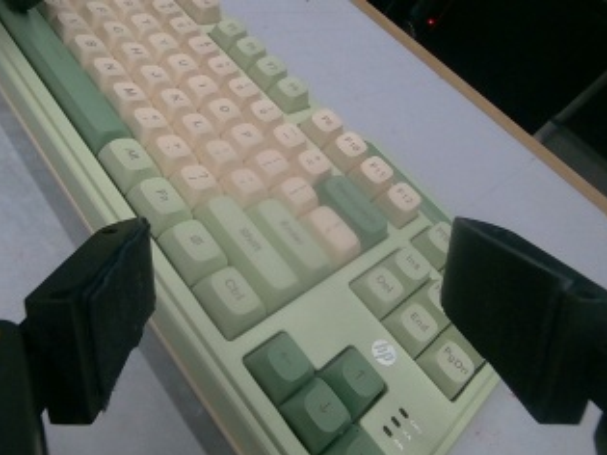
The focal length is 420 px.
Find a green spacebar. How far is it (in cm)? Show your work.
Position in the image: (87, 110)
Edge pixels: (43, 79), (73, 58)
Apparent size = sqrt((73 - 43)^2 + (79 - 58)^2) = 37 px
True size ≈ 1.7 cm
Distance from the camera = focal length * true size / apparent size = 420 * 1.7 / 37 = 19.3 cm
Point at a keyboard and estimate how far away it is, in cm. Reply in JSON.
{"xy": [187, 137], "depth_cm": 18.8}
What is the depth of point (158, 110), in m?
0.196
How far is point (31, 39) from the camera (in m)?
0.192
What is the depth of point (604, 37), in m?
1.280
